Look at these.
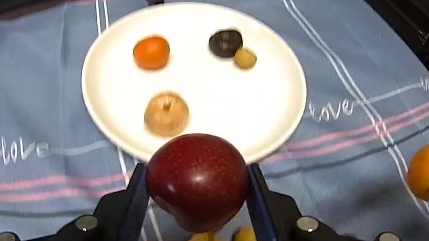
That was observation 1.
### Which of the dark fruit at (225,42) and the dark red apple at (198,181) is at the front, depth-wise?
The dark red apple.

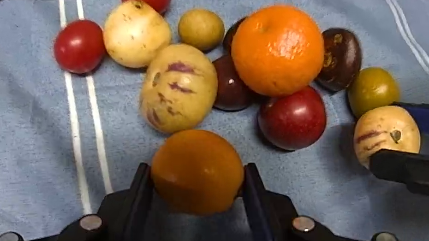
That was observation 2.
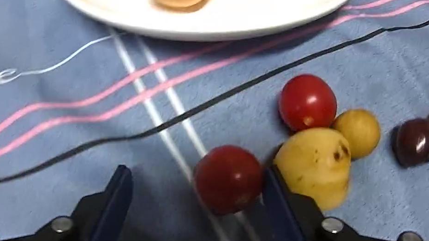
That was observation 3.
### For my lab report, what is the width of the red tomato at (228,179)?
0.03 metres.

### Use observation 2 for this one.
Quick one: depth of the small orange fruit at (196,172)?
0.10 metres.

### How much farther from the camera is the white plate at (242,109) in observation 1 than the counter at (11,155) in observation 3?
0.18 metres.

